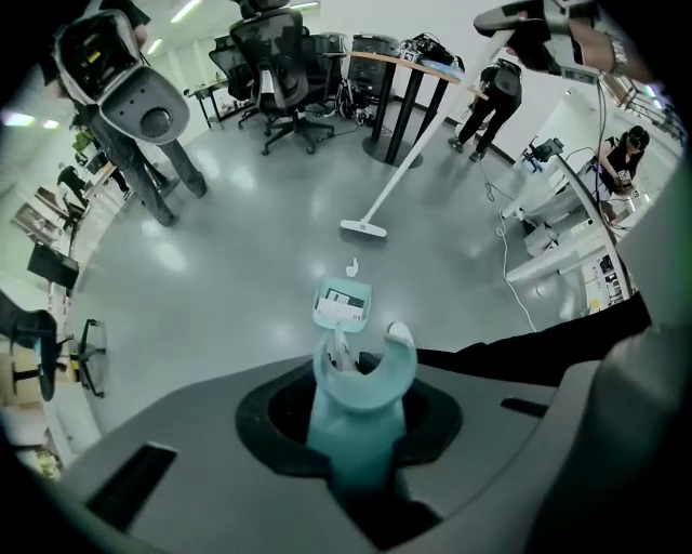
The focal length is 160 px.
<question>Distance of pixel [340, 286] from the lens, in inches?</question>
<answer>31.3 inches</answer>
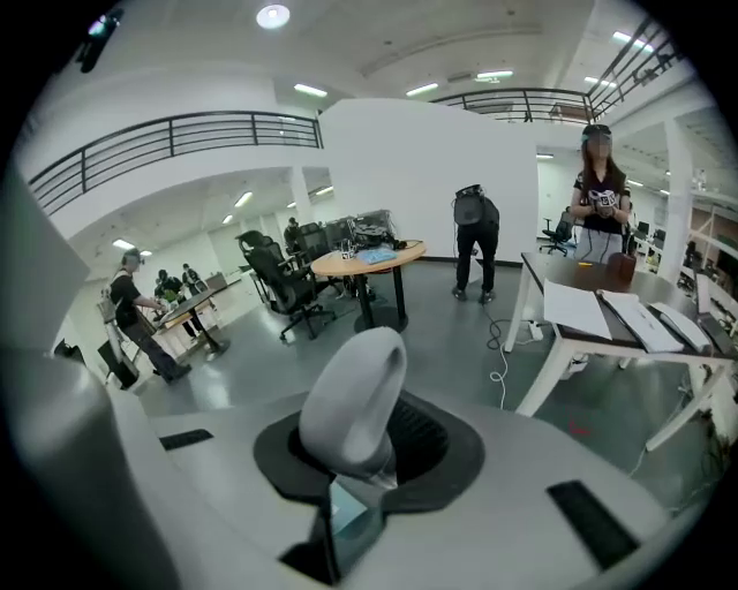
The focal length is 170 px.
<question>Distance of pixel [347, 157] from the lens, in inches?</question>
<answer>128.3 inches</answer>
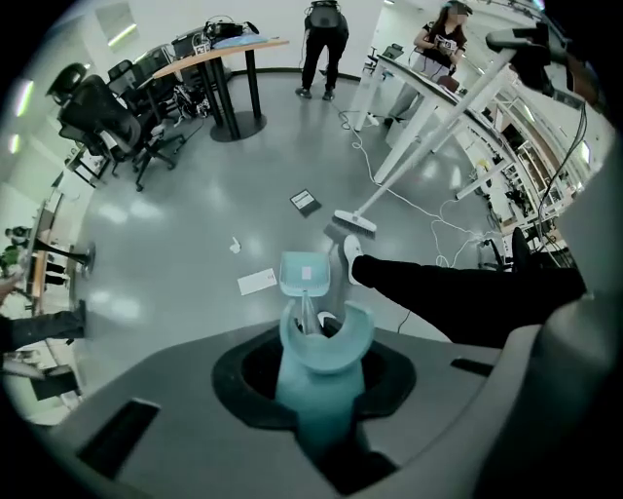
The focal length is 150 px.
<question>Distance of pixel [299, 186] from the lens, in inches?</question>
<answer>39.4 inches</answer>
